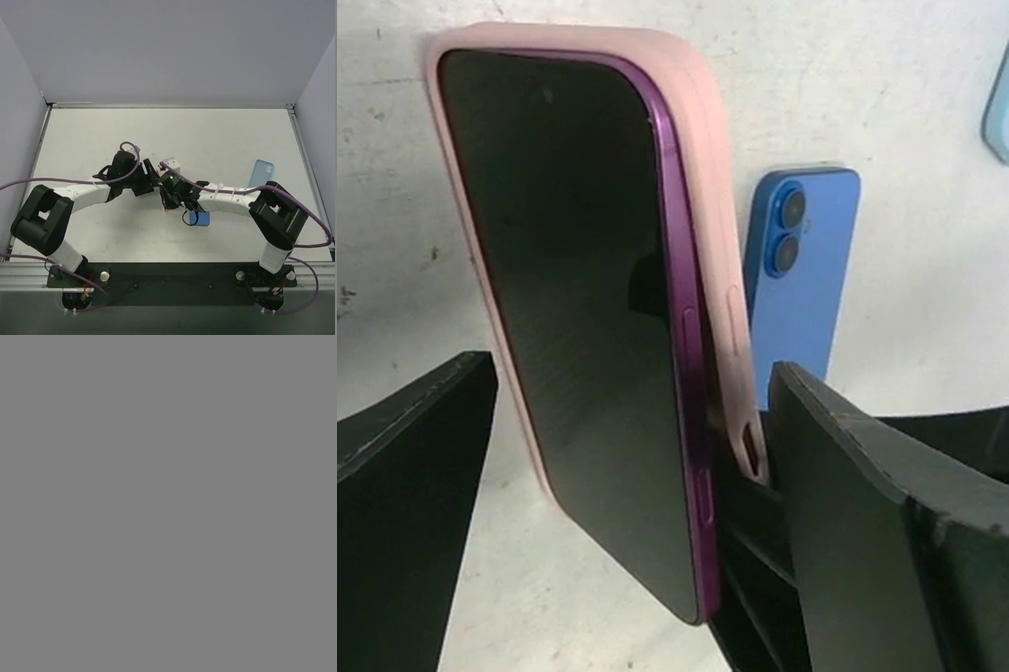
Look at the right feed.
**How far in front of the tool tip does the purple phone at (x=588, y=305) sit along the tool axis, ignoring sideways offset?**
13 mm

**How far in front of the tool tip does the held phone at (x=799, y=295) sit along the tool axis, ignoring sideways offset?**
105 mm

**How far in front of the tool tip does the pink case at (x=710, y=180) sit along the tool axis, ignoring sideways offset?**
10 mm

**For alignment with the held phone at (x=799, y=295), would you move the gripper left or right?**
right

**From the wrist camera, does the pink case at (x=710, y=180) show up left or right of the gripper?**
right

